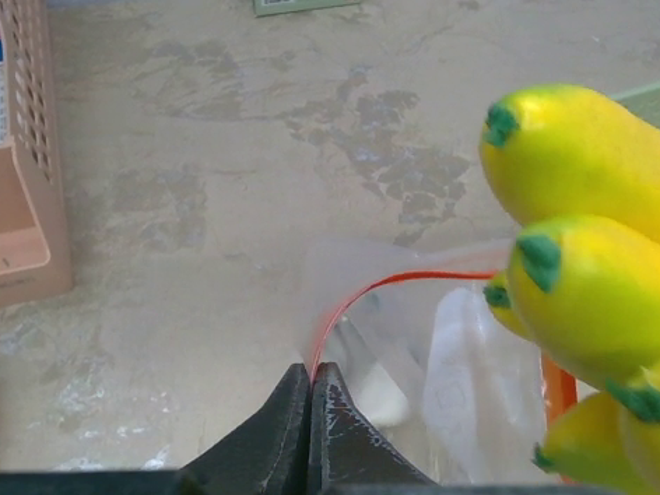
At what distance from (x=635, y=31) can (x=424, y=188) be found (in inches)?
12.85

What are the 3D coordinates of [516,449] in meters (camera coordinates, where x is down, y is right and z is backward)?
(0.136, 0.126, -0.354)

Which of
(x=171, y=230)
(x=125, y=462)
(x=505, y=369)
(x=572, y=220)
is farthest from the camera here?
(x=171, y=230)

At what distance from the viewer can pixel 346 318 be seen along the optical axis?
396 mm

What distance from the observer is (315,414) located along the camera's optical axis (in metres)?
0.10

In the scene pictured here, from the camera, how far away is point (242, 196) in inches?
17.55

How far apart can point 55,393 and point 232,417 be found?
0.392 ft

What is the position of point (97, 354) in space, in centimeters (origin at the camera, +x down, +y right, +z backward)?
(7.4, -16.1, -37.4)

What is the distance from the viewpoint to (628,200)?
10.3 centimetres

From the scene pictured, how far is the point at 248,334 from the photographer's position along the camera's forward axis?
1.269ft

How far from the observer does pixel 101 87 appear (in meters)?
0.50

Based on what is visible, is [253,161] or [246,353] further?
[253,161]

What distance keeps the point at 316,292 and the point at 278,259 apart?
0.132ft

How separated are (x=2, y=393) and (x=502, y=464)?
33.6 cm

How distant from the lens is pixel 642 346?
86mm

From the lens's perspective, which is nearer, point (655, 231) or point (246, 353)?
point (655, 231)

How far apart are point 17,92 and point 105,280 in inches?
5.75

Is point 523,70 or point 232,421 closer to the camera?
point 232,421

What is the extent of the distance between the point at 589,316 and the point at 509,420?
31.1 cm

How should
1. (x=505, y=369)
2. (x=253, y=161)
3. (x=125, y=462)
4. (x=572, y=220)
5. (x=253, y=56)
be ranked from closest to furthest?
(x=572, y=220), (x=125, y=462), (x=505, y=369), (x=253, y=161), (x=253, y=56)

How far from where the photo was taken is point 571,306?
0.09m

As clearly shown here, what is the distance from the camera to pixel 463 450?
0.35 meters

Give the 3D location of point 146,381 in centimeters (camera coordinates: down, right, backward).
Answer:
(9.1, -12.5, -36.6)
